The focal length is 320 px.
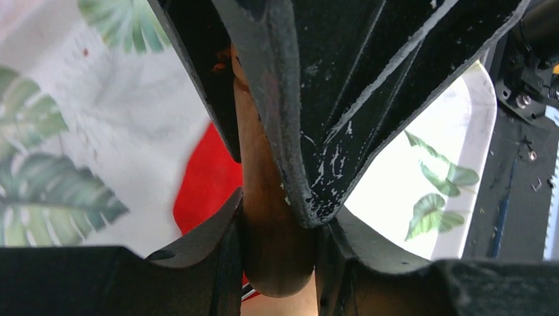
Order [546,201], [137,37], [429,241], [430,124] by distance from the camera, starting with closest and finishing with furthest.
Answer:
[137,37], [429,241], [430,124], [546,201]

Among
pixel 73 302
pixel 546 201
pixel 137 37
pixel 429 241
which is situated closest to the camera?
pixel 73 302

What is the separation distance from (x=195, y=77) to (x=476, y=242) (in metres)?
0.268

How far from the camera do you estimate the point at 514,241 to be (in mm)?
277

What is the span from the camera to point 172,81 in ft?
0.653

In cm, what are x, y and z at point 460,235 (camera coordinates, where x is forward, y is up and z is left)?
(24.9, -6.0, -14.1)

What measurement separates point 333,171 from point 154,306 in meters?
0.054

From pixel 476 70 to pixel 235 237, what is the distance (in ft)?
0.960

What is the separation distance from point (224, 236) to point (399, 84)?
61 millimetres

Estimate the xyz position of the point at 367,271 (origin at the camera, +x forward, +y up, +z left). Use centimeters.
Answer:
(6.5, -2.3, -1.8)

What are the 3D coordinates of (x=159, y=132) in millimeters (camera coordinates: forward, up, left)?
(191, 15, 70)

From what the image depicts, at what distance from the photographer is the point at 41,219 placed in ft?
0.536

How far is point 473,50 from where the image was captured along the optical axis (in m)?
0.072

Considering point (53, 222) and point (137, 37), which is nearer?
point (53, 222)

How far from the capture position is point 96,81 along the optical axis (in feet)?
0.606

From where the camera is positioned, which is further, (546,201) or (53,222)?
(546,201)

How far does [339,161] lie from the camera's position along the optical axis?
0.084 metres

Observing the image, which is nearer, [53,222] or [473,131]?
[53,222]

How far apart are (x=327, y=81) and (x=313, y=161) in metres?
0.020

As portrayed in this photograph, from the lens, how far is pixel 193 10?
8.3 centimetres

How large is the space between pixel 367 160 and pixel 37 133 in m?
0.172

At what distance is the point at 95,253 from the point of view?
0.033 meters

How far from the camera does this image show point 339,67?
0.065 metres
